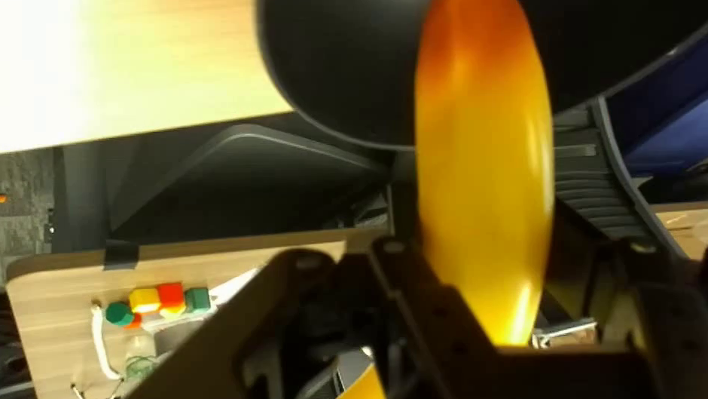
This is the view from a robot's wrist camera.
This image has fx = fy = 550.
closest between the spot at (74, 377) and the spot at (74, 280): the spot at (74, 280)
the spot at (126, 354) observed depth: 131.4 centimetres
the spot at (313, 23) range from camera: 20.3 centimetres
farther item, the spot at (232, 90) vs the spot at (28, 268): the spot at (28, 268)
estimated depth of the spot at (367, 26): 22.1 centimetres
